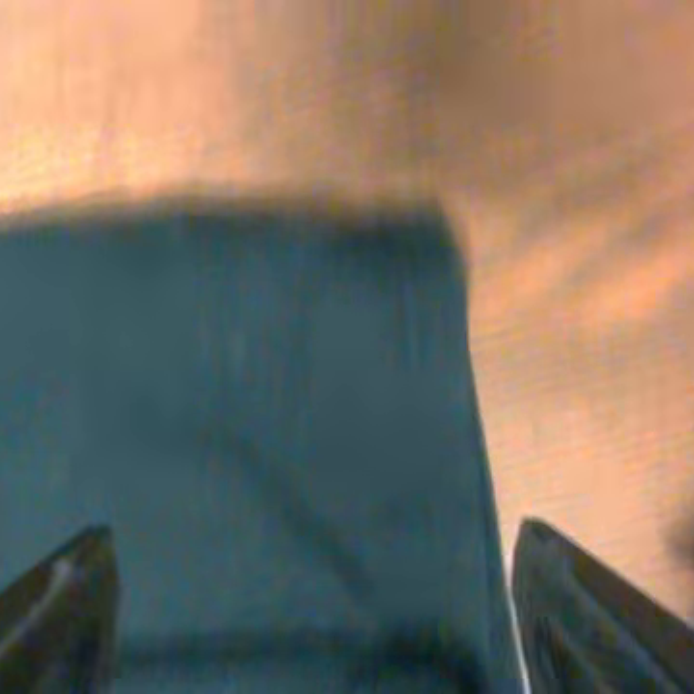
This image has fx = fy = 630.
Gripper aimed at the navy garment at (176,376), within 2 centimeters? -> nope
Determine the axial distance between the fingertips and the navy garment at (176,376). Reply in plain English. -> The approach-axis offset between the TCP and the navy garment at (176,376) is 12.4 centimeters.
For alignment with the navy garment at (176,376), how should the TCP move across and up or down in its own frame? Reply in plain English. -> In the end effector's frame, pointing the fingers straight at the navy garment at (176,376) calls for a shift of 4.8 centimeters left and 3.1 centimeters down.
